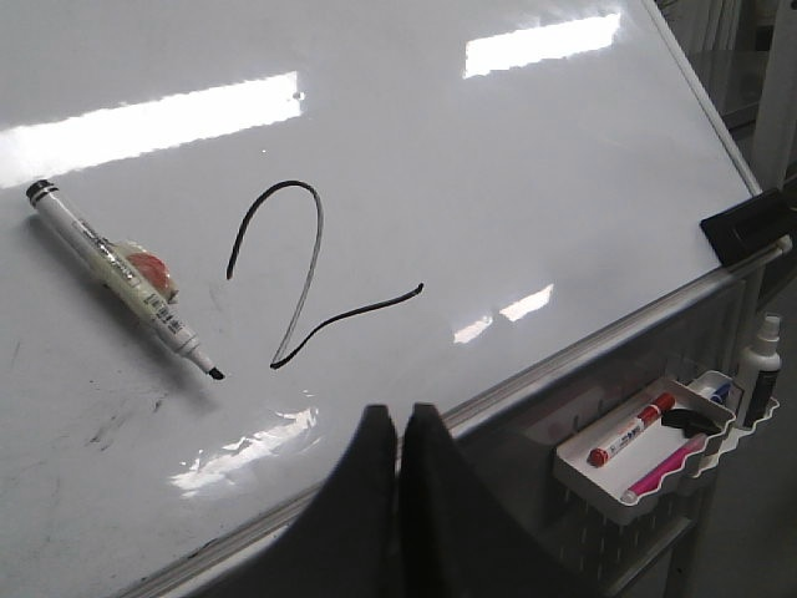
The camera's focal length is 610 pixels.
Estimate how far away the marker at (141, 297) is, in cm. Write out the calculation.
True size ≈ 13.6 cm
Edge pixels: (31, 186), (221, 378)
Size in pixels = sqrt((221 - 31)^2 + (378 - 186)^2) = 270 px
Distance from the camera = focal length * true size / size in pixels = 610 * 13.6 / 270 = 30.7 cm
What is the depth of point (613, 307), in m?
0.517
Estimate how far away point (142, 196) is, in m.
0.352
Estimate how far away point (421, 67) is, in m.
0.489
